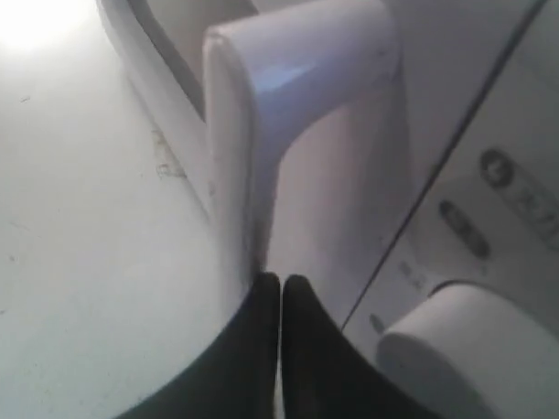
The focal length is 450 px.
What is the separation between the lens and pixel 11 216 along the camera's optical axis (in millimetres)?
306

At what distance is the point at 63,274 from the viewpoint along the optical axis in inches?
11.31

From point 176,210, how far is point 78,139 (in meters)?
0.100

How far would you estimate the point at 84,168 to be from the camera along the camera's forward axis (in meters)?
0.328

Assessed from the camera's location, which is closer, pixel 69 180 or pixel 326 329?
pixel 326 329

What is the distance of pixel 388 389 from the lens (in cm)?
7.0

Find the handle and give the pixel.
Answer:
[281, 99]

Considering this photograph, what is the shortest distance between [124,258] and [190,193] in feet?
0.204

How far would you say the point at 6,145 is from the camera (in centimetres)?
33.4

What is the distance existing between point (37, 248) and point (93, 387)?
0.098m

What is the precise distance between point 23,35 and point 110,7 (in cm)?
14.1

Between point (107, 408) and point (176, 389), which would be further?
point (107, 408)

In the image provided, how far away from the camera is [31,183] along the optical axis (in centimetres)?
31.9

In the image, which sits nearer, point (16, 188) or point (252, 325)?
point (252, 325)

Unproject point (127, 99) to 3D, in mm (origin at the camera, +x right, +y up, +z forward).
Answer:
(-123, 90, 365)

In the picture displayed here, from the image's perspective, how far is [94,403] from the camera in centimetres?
25.3

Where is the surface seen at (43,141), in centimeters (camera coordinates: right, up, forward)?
(-17.6, 5.1, 33.8)

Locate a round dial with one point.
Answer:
(475,349)

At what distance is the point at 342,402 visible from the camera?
6.5 cm
